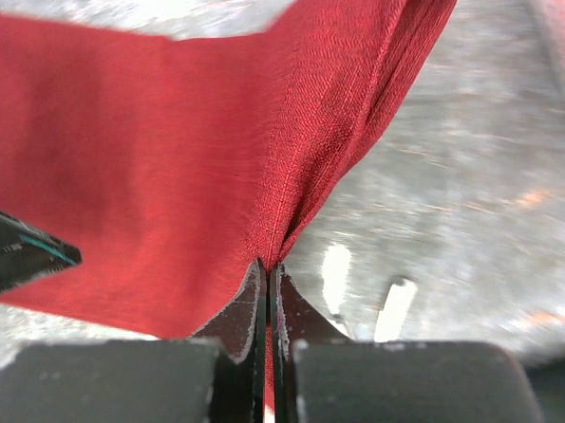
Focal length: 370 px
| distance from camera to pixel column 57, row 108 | 31.4 cm |
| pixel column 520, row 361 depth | 31.1 cm |
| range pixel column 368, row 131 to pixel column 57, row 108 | 29.0 cm |
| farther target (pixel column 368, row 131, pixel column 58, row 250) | pixel column 58, row 250 |
